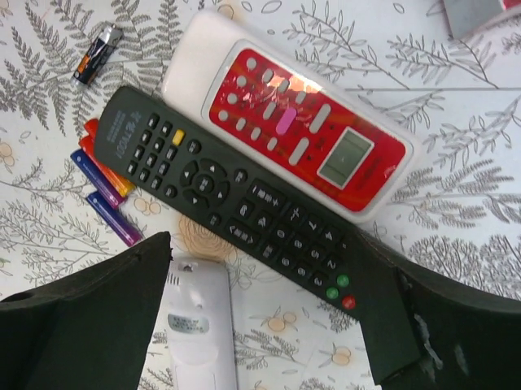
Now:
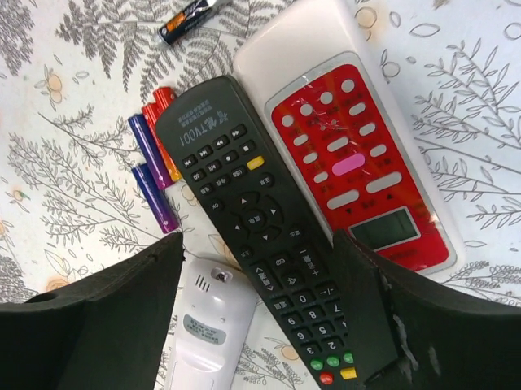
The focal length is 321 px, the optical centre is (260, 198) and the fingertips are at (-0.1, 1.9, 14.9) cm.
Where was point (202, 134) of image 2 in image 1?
[129, 139]
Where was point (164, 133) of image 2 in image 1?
[102, 155]
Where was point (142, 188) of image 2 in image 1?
[101, 214]
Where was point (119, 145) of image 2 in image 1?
[72, 184]
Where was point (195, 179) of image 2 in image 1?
[143, 180]
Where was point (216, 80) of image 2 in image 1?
[119, 92]
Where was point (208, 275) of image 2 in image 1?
[176, 270]
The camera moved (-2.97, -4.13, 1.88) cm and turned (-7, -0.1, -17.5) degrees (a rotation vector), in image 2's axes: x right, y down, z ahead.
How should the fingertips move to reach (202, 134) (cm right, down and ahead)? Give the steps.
Same point in image 1: (129, 139)
Lens distortion: small
Corrected for the turn = (129, 139) rotated by (7, 0.1, 17.5) degrees = (155, 59)
Disparity in y = 59 - 134 = -75 px
Pixels from centre = 59 - 198 = -139 px
Depth = (focal length * move down - pixels from centre * move ahead) / disparity = (321 * (-4.13) - (-139) * 1.88) / (-75) = (-1325.73 - (-261.32)) / (-75) = -1064.41 / (-75) = 14.2 cm
Right of the camera = (x - centre x) * depth / focal length = (202 - 260) * 14.2 / 321 = -2.6 cm
Down from the camera = (y - centre y) * depth / focal length = (134 - 198) * 14.2 / 321 = -2.8 cm
From the fingertips = (right, down, depth) - fingertips = (-2.6, -2.8, 14.2) - (-0.1, 1.9, 14.9) = (-2.5, -4.7, -0.7) cm
If I closed now, would that point be between the fingertips? no
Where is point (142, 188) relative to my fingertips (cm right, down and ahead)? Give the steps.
Same point in image 1: (101, 214)
Lens distortion: small
Corrected for the turn = (101, 214) rotated by (7, 0.1, 17.5) degrees = (109, 126)
Disparity in y = 126 - 188 = -62 px
Pixels from centre = 126 - 198 = -72 px
Depth = (focal length * move down - pixels from centre * move ahead) / disparity = (321 * (-4.13) - (-72) * 1.88) / (-62) = (-1325.73 - (-135.36)) / (-62) = -1190.37 / (-62) = 19.2 cm
Right of the camera = (x - centre x) * depth / focal length = (142 - 260) * 19.2 / 321 = -7.1 cm
Down from the camera = (y - centre y) * depth / focal length = (188 - 198) * 19.2 / 321 = -0.6 cm
From the fingertips = (right, down, depth) - fingertips = (-7.1, -0.6, 19.2) - (-0.1, 1.9, 14.9) = (-7.0, -2.5, 4.3) cm
If I closed now, would that point be between the fingertips? no
